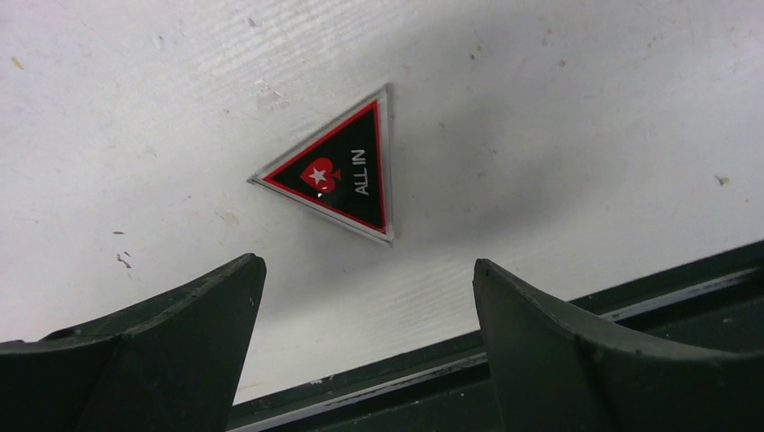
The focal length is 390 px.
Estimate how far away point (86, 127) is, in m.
0.166
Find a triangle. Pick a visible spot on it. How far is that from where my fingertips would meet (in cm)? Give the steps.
Where the fingertips would meet: at (366, 265), depth ≈ 14.9 cm
Triangle: at (330, 173), depth ≈ 16.5 cm
Forward = object depth − fingertip depth = 16.5 − 14.9 = 1.6 cm
Right of the fingertips ≈ -1.6 cm
Down from the fingertips ≈ -3.7 cm
Distance = √(forward² + right² + down²) = √(1.6² + (-1.6)² + (-3.7)²) = 4.3 cm
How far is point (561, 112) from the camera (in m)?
0.157
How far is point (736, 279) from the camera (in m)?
0.191
